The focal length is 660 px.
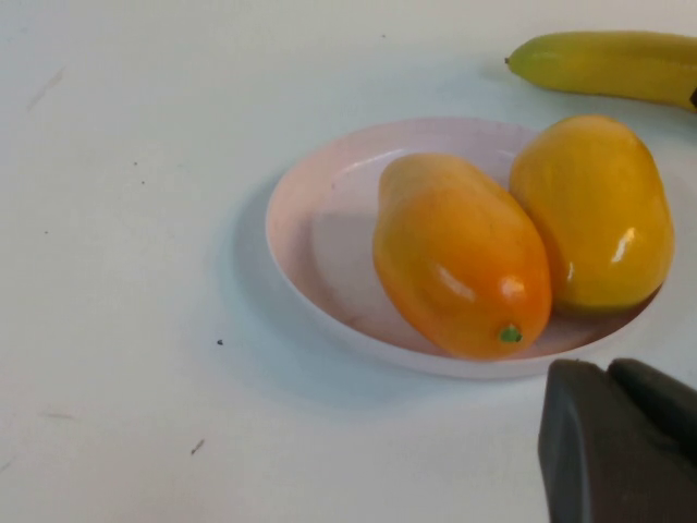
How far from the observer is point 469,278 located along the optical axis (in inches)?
8.99

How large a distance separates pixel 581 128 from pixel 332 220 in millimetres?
125

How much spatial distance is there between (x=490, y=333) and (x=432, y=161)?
90 mm

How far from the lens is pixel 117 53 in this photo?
1.615 ft

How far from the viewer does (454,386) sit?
0.263 meters

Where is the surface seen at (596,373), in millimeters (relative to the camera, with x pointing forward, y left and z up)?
(105, -40, -15)

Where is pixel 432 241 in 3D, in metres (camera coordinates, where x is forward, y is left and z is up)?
(0.238, -0.032, 0.013)

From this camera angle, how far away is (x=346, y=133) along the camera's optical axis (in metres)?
0.406

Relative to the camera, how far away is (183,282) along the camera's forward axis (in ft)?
1.011

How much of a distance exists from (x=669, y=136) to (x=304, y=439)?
302 millimetres

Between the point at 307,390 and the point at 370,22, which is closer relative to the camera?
the point at 307,390

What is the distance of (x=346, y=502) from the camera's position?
22.6 cm

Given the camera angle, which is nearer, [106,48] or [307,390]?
[307,390]

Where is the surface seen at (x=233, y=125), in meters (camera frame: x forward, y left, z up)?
(0.415, 0.070, 0.094)

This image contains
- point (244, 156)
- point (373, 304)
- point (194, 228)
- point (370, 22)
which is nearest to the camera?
point (373, 304)

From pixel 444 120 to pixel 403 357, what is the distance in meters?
0.175

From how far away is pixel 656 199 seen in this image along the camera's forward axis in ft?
0.879

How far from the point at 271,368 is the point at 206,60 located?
298 millimetres

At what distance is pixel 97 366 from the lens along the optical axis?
271 millimetres

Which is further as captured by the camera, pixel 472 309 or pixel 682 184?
pixel 682 184

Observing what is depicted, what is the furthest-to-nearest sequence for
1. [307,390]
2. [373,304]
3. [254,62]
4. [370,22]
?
[370,22] → [254,62] → [373,304] → [307,390]

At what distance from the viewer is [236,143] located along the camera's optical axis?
0.399 metres
